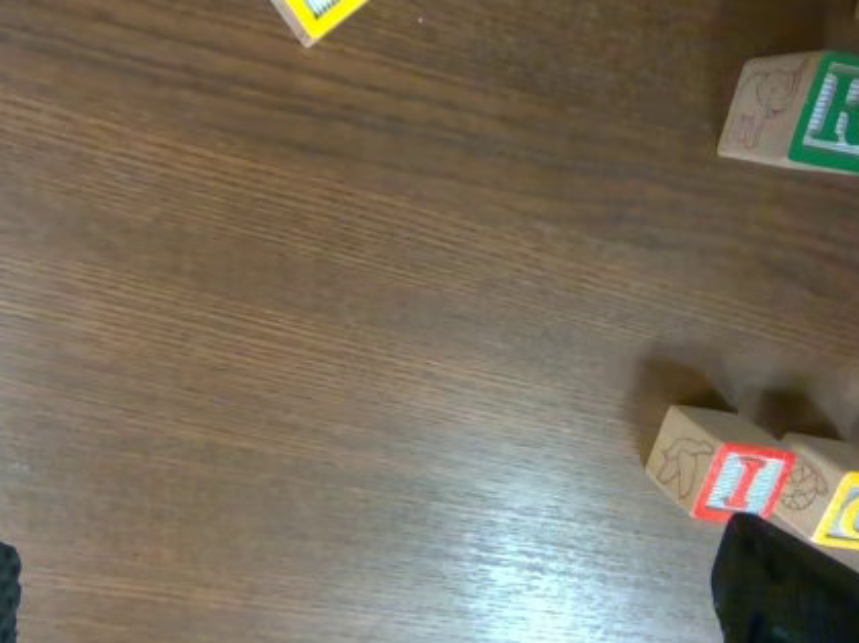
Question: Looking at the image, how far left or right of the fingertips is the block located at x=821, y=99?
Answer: Right by 13.3 centimetres.

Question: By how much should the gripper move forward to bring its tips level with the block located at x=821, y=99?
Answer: Around 12.4 centimetres.

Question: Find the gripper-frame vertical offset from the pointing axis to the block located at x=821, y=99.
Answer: Up by 5.0 centimetres.

